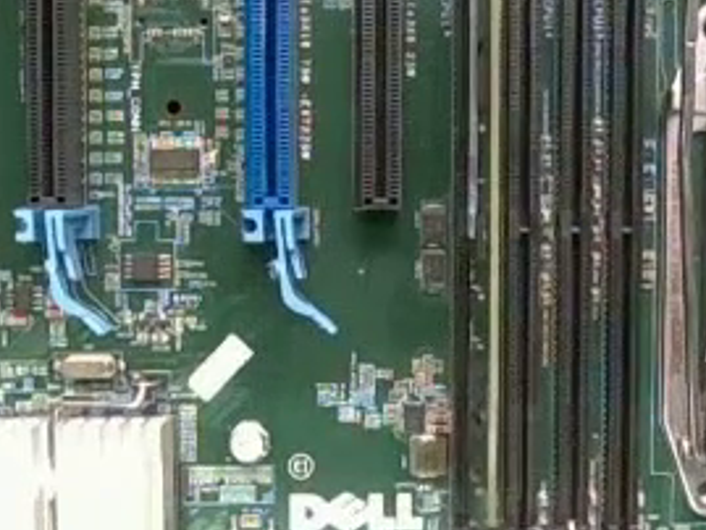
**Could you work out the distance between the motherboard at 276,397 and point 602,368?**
6 centimeters

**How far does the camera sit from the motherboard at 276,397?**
21 centimeters

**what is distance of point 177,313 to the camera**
21 centimeters

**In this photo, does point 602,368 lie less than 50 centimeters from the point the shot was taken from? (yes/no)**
yes

